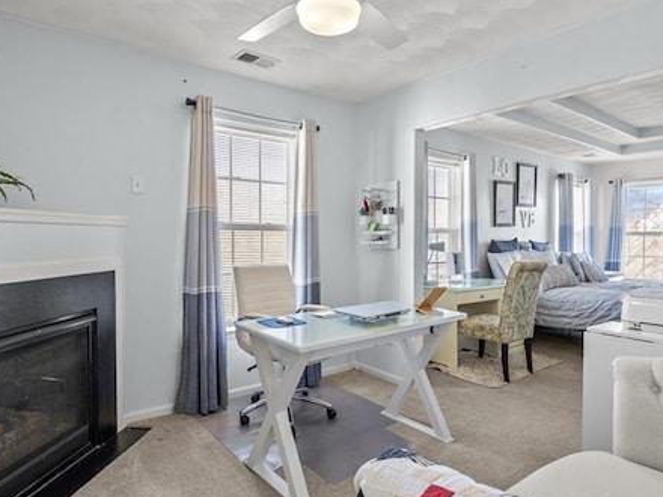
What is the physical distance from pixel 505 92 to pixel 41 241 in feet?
9.52

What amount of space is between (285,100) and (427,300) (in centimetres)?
208

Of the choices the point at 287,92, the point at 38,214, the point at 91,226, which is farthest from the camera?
the point at 287,92

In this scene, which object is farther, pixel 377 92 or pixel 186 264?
pixel 377 92

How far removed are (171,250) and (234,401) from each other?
1.24 meters

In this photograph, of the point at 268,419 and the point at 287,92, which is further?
the point at 287,92

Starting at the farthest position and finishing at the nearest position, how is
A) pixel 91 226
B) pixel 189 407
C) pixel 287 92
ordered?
pixel 287 92 > pixel 189 407 > pixel 91 226

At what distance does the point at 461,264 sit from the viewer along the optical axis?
5.10 m

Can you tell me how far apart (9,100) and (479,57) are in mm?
2988

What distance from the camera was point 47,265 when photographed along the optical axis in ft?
6.82

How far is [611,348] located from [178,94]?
3.05m

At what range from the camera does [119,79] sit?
2.81 meters

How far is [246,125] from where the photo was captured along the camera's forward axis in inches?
135

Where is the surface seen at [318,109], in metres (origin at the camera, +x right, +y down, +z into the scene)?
(-0.12, -1.24, 3.84)

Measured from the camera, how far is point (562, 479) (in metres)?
1.34

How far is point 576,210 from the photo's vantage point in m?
6.96

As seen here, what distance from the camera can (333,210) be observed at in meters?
3.99

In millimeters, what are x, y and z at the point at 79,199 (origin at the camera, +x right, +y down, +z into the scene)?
(-1595, -309, 2679)

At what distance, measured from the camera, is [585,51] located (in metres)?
2.55

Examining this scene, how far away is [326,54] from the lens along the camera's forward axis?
2.95 m

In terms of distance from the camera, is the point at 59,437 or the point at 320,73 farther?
the point at 320,73

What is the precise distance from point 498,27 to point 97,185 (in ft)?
8.77

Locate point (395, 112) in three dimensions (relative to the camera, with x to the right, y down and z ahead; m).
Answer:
(0.55, -1.18, 3.75)
